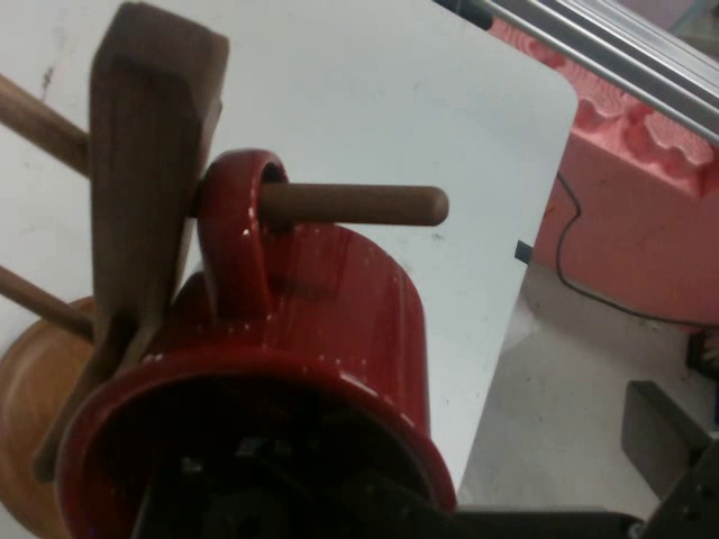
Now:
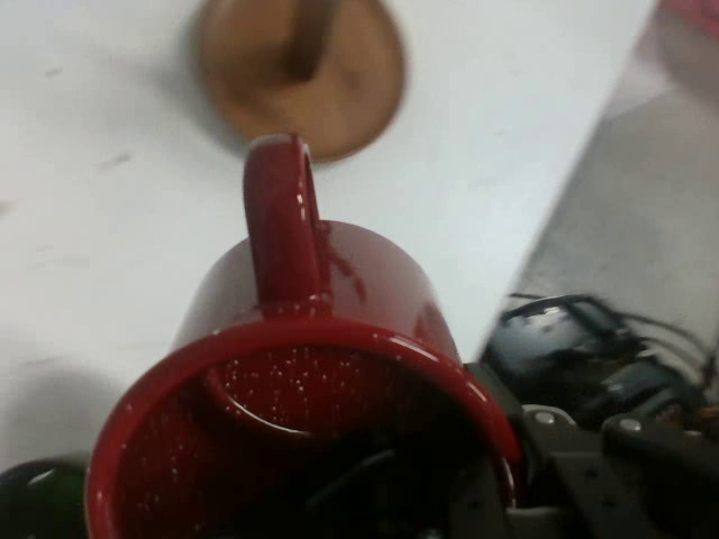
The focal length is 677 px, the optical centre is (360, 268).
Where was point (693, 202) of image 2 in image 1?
[581, 442]
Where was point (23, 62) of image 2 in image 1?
out of view
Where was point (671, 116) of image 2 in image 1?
[541, 356]
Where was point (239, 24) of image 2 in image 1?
[39, 387]
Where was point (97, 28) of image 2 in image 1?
out of view
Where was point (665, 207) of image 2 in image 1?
[555, 450]
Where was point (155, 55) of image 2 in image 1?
out of view
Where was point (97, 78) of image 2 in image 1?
out of view
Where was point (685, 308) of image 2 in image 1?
out of view
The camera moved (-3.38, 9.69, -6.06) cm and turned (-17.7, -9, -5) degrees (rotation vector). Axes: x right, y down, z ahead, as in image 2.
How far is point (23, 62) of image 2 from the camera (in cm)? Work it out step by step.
Match in image 1: out of view, so can't triangulate
Depth by eye ≈ 44.1 cm
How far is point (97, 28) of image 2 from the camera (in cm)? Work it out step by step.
Match in image 1: out of view, so can't triangulate
Depth by eye ≈ 45.3 cm
